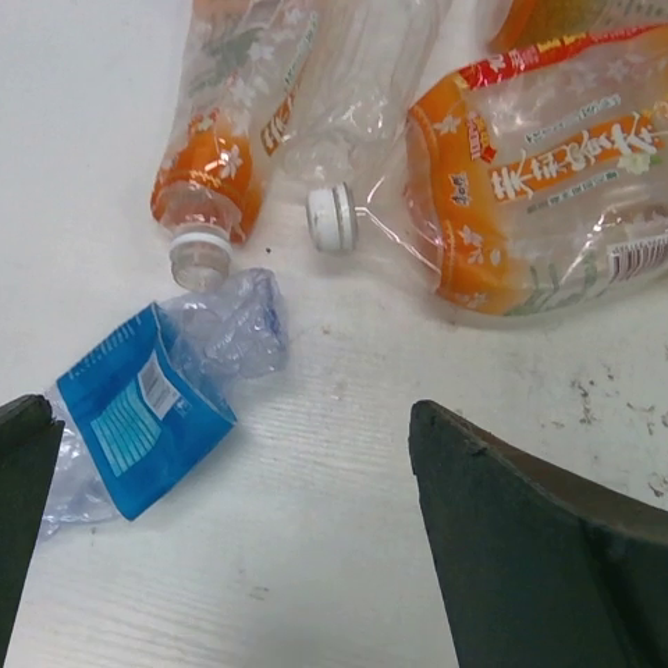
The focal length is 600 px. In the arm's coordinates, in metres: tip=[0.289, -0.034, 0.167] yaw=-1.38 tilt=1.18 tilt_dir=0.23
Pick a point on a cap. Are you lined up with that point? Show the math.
Cap: at (333, 223)
Spot straight below the gripper: (268, 466)
Error right in the image ≈ 0.032 m
Error up in the image ≈ 0.104 m
Image right, in the arm's axes = (cos(yaw), sin(yaw)) = (cos(-1.38), sin(-1.38)) = (0.190, -0.982)
Image up, in the arm's axes = (-sin(yaw), cos(yaw)) = (0.982, 0.190)
Move = error right * image right + error up * image up = 0.032 * (0.190, -0.982) + 0.104 * (0.982, 0.190) = (0.108, -0.012) m
Target = tip + move = (0.289, -0.034) + (0.108, -0.012) = (0.397, -0.046) m
Length of the move = sqrt(0.108^2 + (-0.012)^2) = 0.109 m
Lined up (within 0.02 m)? 0.109 >= 0.02, so no
